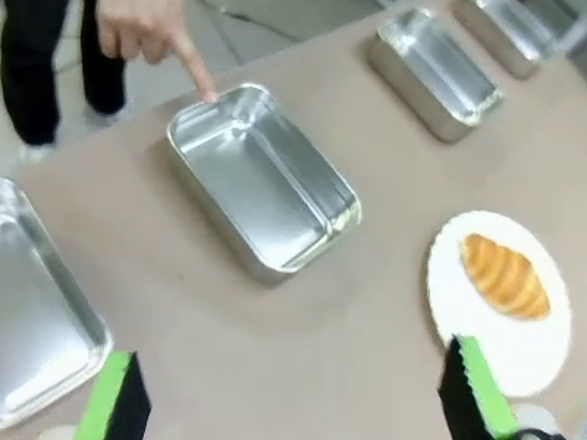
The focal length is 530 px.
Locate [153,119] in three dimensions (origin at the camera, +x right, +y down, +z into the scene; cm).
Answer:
(-14.6, -10.5, 53.6)

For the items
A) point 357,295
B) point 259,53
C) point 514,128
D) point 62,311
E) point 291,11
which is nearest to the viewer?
point 62,311

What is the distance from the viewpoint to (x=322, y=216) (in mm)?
555

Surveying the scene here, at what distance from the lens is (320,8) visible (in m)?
2.121

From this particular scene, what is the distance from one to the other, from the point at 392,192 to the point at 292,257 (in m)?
0.160

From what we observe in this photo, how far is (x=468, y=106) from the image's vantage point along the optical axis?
2.410ft

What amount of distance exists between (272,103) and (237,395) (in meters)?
0.288

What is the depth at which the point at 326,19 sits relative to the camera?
209.9cm

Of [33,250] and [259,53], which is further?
[259,53]

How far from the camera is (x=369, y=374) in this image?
501 millimetres

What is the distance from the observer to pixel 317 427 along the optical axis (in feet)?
1.509

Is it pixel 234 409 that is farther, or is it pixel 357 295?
pixel 357 295

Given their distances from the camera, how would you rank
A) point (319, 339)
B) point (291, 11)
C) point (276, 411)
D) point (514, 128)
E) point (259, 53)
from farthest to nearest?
point (291, 11) → point (259, 53) → point (514, 128) → point (319, 339) → point (276, 411)

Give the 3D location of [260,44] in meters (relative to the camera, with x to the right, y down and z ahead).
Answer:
(-0.116, -0.650, 1.901)

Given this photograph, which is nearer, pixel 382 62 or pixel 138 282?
pixel 138 282

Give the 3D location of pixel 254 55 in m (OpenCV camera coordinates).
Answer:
(-0.136, -0.598, 1.865)

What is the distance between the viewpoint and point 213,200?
0.465m

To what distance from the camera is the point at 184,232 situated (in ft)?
1.623

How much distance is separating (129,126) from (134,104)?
114.9 centimetres

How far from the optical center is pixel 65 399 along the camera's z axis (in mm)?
391

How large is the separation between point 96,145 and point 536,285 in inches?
20.06

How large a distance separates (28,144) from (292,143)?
1061mm

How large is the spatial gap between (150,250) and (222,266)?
69 millimetres
